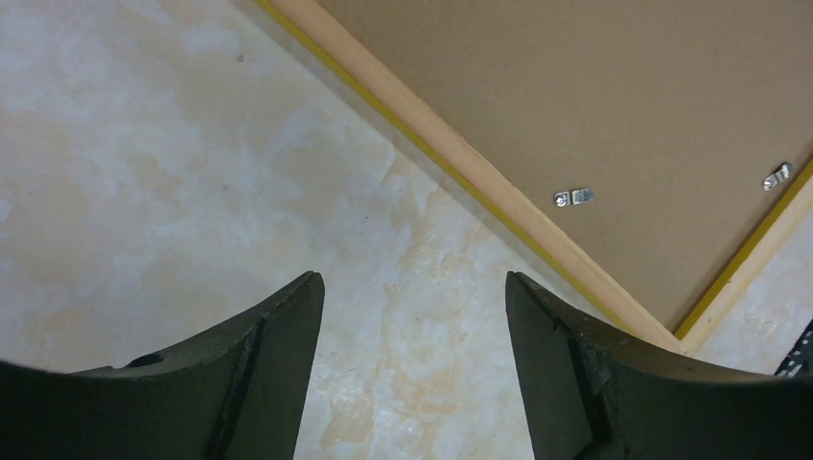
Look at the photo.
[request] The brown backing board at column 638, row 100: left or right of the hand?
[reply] right
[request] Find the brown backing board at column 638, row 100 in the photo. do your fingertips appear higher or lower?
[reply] lower
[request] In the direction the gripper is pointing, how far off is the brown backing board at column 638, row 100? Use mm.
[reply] approximately 131 mm
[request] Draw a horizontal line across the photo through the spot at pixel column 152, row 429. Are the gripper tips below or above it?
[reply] above
